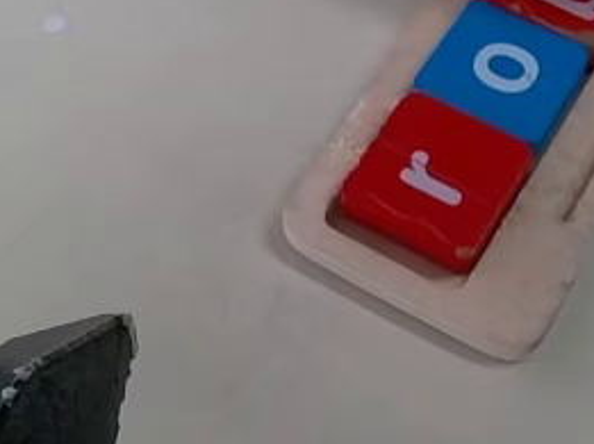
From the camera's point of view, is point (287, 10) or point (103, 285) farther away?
Point (287, 10).
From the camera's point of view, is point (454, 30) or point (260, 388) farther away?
Point (454, 30).
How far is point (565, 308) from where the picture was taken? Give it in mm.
Roughly 180 millimeters.
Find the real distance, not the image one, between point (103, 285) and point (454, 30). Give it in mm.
It's about 97 millimeters.
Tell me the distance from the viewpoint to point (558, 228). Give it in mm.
185 millimeters from the camera.
